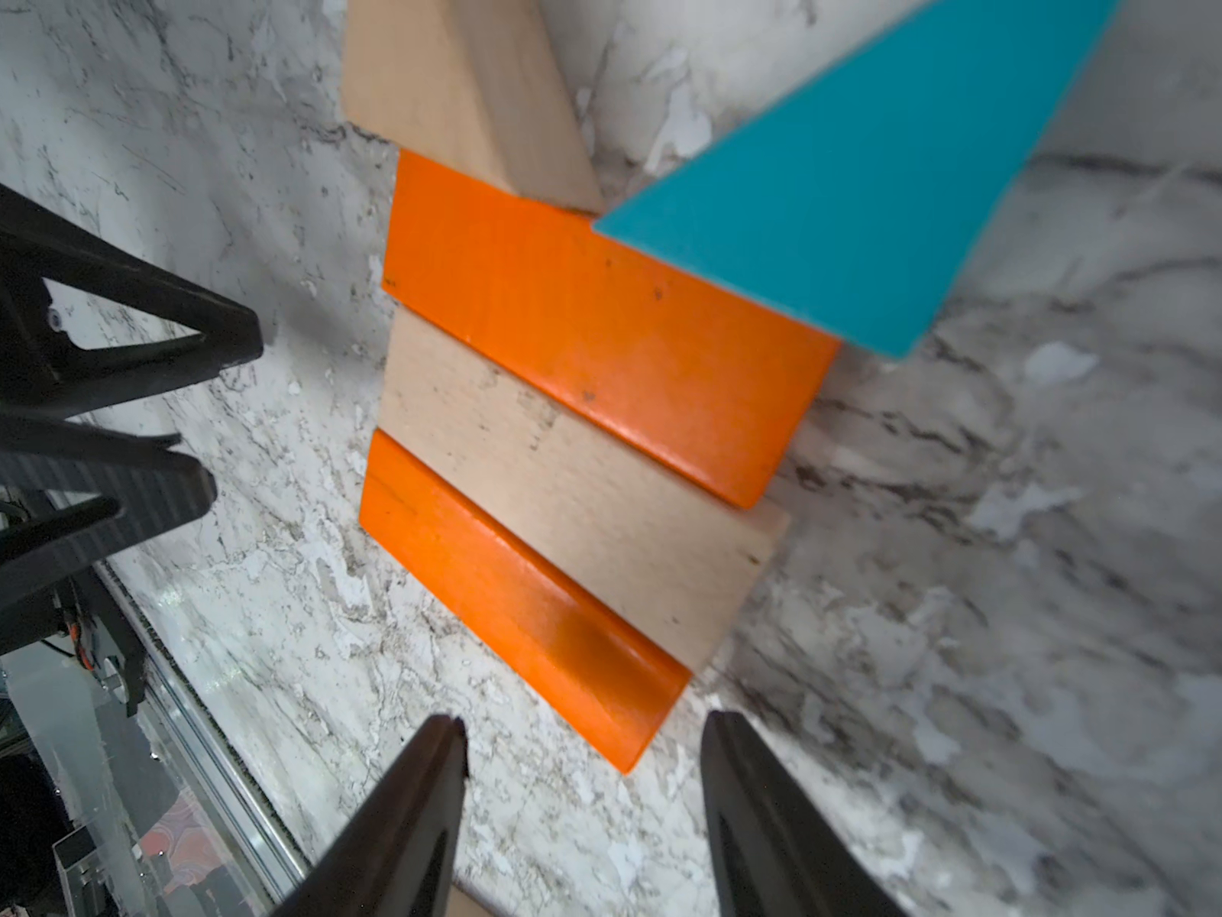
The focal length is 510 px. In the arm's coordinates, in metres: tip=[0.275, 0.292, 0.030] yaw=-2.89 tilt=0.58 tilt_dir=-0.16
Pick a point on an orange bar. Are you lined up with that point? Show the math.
Orange bar: at (609, 679)
Where the gripper would land: (593, 721)
Gap right in the image ≈ 0.004 m
Gap up in the image ≈ 0.010 m
Image right, in the arm's axes = (cos(yaw), sin(yaw)) = (cos(-2.89), sin(-2.89)) = (-0.969, -0.249)
Image up, in the arm's axes = (-sin(yaw), cos(yaw)) = (0.249, -0.969)
Move = gap right × image right + gap up × image up = 0.004 × (-0.969, -0.249) + 0.010 × (0.249, -0.969) = (-0.001, -0.011) m
Goal = tip + move = (0.275, 0.292) + (-0.001, -0.011) = (0.274, 0.281) m
Length of the move = √((-0.001)² + (-0.011)²) = 0.011 m
Lined up (within 0.02 m)? 0.011 < 0.02, so yes
